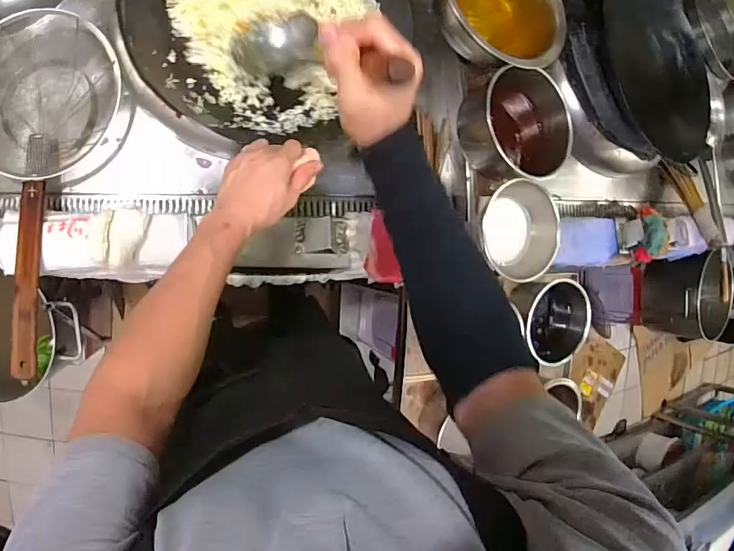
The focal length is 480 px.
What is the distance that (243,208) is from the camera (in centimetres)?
53.6

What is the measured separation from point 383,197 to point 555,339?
58.2 centimetres

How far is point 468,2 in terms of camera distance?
2.536ft

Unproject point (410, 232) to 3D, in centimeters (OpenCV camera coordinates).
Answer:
(4.2, -3.9, 45.1)

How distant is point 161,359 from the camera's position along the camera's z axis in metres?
0.390

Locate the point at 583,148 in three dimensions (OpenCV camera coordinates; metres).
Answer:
(0.516, -0.258, 1.004)

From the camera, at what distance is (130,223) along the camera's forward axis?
0.625 metres

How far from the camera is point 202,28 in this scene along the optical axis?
648 millimetres

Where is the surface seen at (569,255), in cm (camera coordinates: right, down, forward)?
(42.4, -2.5, 93.4)

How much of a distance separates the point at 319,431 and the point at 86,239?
0.480m

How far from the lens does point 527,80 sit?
0.781 m

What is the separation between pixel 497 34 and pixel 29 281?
92.5 cm

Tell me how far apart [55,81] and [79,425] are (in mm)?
668

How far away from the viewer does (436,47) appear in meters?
0.886

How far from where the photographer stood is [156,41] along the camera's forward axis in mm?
603

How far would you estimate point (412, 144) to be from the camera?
1.410ft
